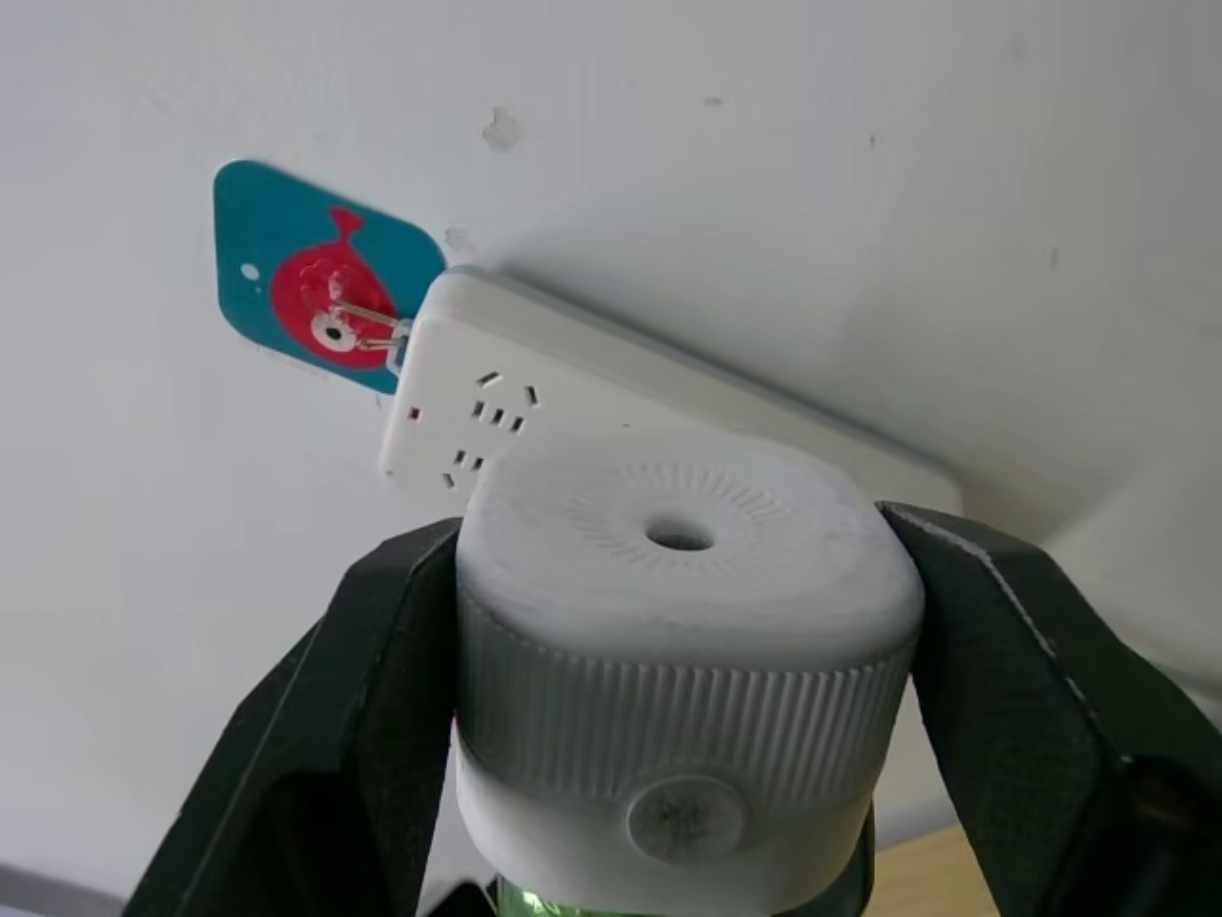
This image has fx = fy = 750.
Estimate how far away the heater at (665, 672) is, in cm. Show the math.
Actual size: about 4.9 cm
Opposite edges: (459, 672), (907, 672)
Apparent size = 907 - 459 = 448 px
Distance from the camera = focal length * actual size / apparent size = 750 * 4.9 / 448 = 8.2 cm
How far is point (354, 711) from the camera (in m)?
0.061
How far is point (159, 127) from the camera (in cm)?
21.1
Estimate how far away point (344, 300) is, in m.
0.241
